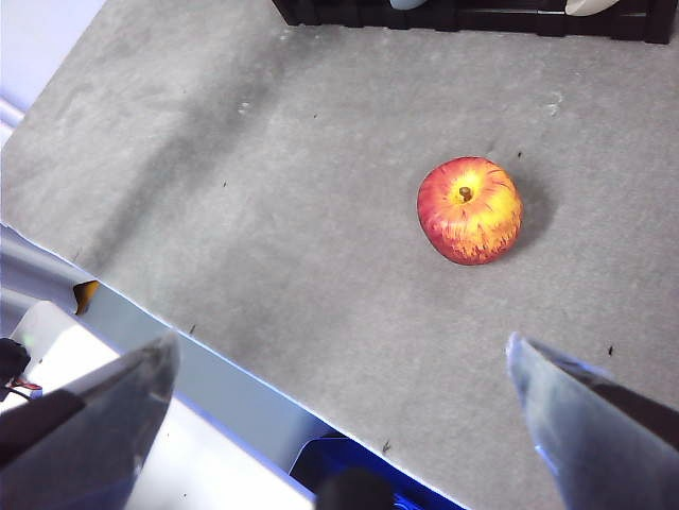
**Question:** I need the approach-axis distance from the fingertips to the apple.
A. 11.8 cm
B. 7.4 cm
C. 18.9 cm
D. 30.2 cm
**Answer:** C.

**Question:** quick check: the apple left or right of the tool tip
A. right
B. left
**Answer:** A.

